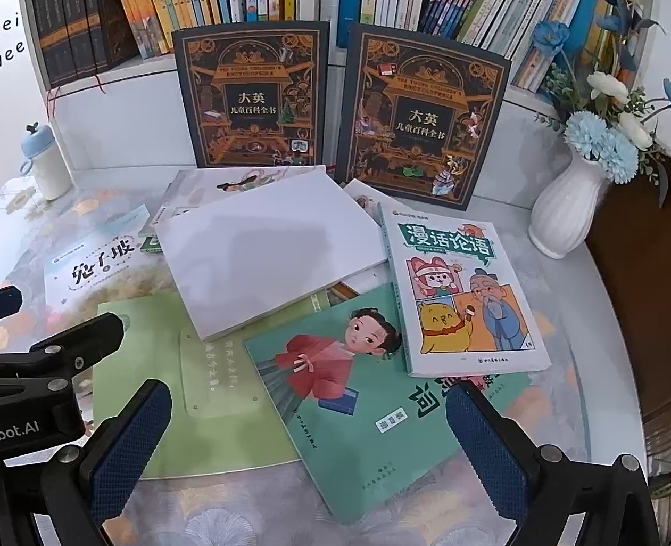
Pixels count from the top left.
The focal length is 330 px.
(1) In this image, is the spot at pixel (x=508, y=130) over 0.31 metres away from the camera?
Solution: yes
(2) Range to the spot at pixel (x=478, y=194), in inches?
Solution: Around 19.5 inches.
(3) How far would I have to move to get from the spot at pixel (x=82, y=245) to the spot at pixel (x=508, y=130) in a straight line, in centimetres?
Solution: That's roughly 61.7 centimetres.
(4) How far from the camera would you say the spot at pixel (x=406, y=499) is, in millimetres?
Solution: It's about 207 millimetres away.
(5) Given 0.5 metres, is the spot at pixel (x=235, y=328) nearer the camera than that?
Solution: yes
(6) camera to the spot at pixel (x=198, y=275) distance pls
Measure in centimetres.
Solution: Roughly 27.7 centimetres.
